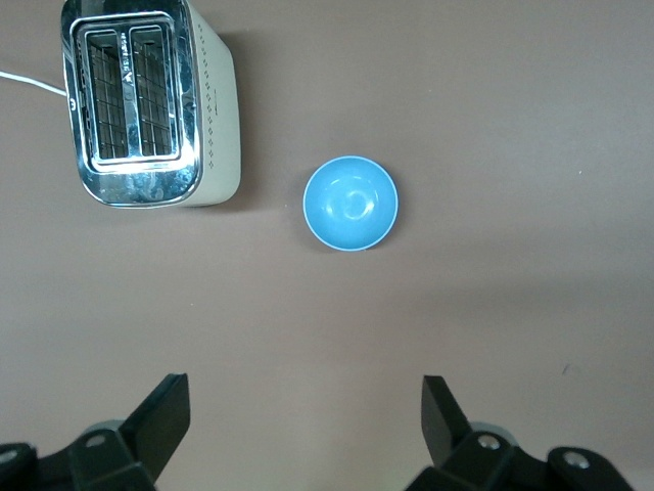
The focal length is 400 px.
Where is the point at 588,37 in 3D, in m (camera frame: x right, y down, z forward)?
(0.368, -0.303, 0.561)

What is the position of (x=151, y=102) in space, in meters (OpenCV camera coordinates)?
(-0.211, -0.174, 0.465)

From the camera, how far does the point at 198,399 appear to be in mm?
671

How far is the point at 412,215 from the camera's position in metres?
0.611

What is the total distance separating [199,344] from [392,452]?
370mm

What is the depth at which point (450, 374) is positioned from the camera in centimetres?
63.5

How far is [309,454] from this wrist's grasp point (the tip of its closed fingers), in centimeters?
58.0

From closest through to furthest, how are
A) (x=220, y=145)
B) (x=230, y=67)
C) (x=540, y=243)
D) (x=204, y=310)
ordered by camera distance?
(x=220, y=145), (x=230, y=67), (x=540, y=243), (x=204, y=310)

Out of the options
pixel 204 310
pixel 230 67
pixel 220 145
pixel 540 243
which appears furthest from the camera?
pixel 204 310

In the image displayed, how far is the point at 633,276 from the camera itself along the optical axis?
1.954 feet

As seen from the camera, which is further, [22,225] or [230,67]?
[22,225]

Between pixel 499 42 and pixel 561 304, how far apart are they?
403 mm

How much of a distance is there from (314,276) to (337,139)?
0.709ft

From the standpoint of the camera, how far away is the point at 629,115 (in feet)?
1.866

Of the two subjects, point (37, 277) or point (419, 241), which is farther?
point (37, 277)

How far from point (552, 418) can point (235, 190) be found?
0.618 m

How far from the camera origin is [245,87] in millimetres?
604

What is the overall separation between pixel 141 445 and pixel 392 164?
54.4 centimetres

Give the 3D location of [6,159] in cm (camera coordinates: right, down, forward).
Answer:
(-53.0, -14.9, 64.3)

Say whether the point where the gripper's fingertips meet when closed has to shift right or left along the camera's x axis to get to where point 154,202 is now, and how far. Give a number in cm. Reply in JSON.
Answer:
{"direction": "left", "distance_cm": 19.3}

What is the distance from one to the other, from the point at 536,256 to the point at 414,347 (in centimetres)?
23.5

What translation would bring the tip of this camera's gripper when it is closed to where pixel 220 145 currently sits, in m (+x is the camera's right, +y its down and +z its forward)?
(-0.131, -0.196, 0.343)

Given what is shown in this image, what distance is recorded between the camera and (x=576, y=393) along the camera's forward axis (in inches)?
24.55

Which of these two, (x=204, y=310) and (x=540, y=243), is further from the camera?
(x=204, y=310)

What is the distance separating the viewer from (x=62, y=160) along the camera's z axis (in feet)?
2.092

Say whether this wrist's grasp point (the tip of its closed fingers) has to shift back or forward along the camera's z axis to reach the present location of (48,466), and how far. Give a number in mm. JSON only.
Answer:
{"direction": "back", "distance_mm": 62}

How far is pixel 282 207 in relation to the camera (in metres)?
0.624
